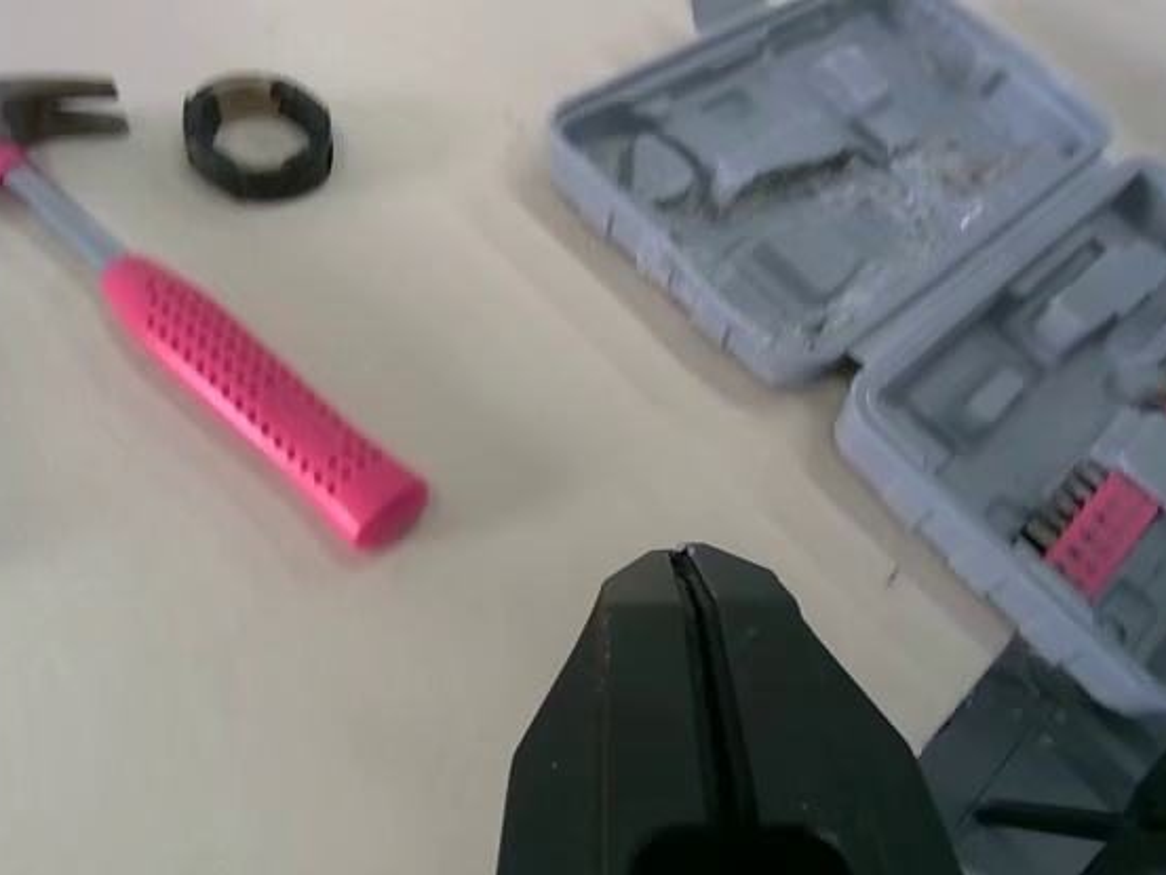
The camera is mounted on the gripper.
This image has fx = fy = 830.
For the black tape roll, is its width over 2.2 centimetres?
Yes
